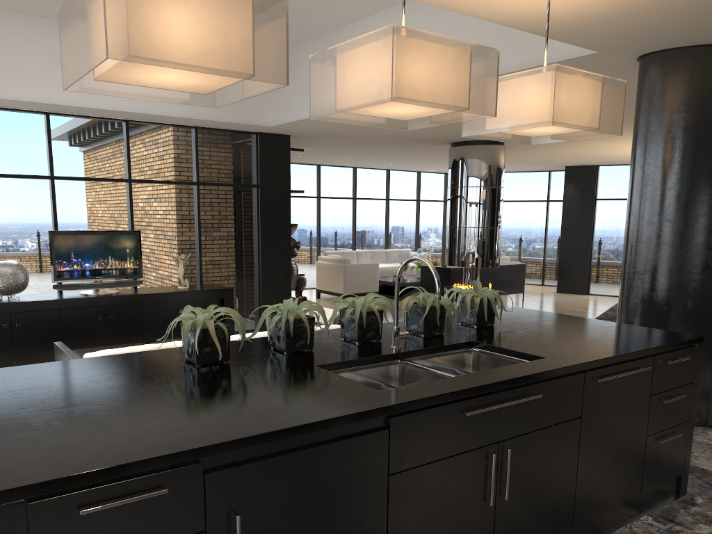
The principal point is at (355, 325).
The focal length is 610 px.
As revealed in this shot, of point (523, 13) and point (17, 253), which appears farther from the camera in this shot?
point (17, 253)

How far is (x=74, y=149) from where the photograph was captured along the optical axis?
7.06 meters

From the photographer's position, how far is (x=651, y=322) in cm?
428

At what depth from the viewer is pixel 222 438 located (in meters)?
1.61

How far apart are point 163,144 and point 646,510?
267 inches

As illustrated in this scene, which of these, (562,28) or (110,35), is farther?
(562,28)

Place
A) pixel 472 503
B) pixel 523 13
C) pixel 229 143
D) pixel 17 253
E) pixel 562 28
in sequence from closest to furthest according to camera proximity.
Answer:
pixel 472 503 < pixel 523 13 < pixel 562 28 < pixel 17 253 < pixel 229 143

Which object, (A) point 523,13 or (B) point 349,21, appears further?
(B) point 349,21

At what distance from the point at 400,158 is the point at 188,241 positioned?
17.8 ft

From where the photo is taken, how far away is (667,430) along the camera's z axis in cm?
300

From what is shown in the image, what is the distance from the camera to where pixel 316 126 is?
25.1 feet

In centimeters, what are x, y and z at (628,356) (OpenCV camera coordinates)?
(119, 13, 268)

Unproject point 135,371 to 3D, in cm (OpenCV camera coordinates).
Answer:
(-82, 17, 228)

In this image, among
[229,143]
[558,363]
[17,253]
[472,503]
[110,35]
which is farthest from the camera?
[229,143]

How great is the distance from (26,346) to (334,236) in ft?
27.9

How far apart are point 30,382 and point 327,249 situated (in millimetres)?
12063

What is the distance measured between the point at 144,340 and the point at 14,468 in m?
6.00

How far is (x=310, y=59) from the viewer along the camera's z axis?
2532 millimetres

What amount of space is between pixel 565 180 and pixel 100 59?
42.2ft

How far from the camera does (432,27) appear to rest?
17.4 feet

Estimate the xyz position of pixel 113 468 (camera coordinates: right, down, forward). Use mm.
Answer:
(-563, 333, 1427)

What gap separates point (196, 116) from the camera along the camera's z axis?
23.5 feet

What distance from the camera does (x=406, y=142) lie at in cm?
930
